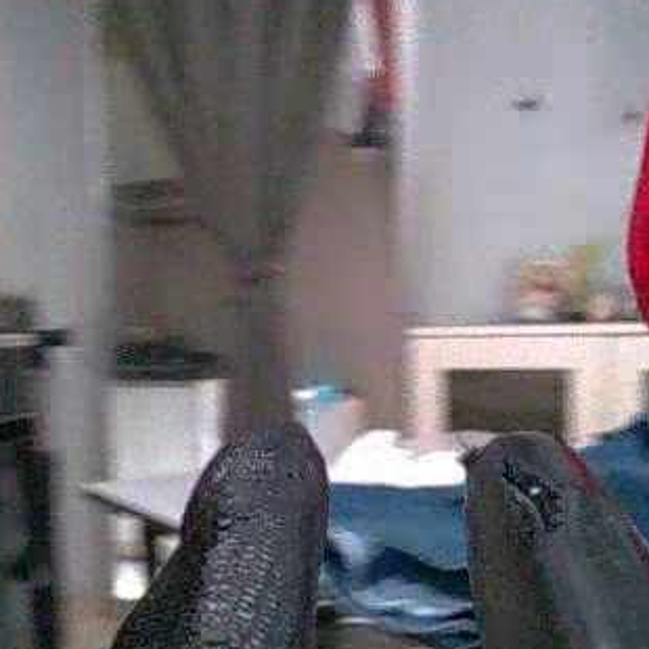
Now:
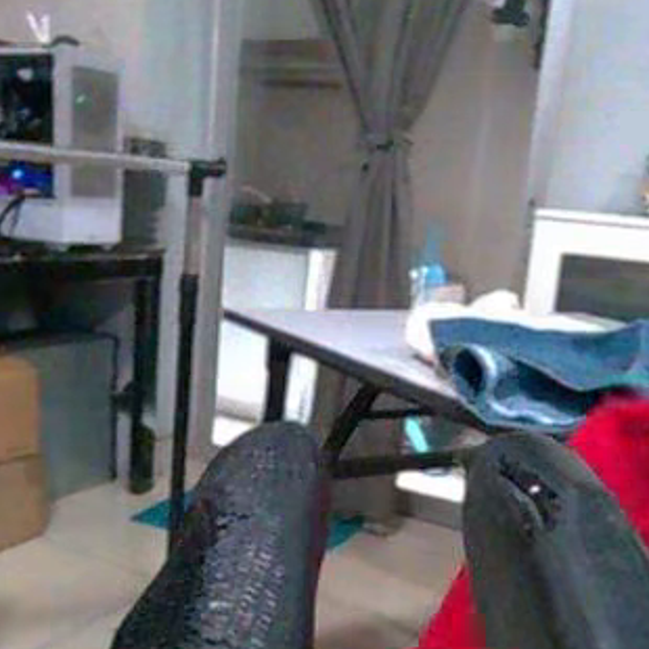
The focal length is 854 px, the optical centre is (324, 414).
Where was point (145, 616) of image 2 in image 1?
on the gripper
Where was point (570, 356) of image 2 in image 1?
[440, 525]
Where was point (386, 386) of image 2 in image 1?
hidden
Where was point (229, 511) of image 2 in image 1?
on the gripper
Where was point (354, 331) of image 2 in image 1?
hidden
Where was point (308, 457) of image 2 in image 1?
on the gripper
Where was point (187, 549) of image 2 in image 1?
on the gripper
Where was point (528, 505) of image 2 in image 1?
on the gripper
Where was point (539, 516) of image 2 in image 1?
on the gripper
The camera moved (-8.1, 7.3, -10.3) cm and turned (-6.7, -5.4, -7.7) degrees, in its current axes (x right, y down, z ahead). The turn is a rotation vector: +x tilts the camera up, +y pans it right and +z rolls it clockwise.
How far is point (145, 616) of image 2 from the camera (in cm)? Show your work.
Match in image 1: it moves with the camera, so can't triangulate
Estimated depth ≈ 6.5 cm
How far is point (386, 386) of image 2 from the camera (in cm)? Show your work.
Match in image 1: hidden, so can't triangulate
Estimated depth ≈ 83.8 cm
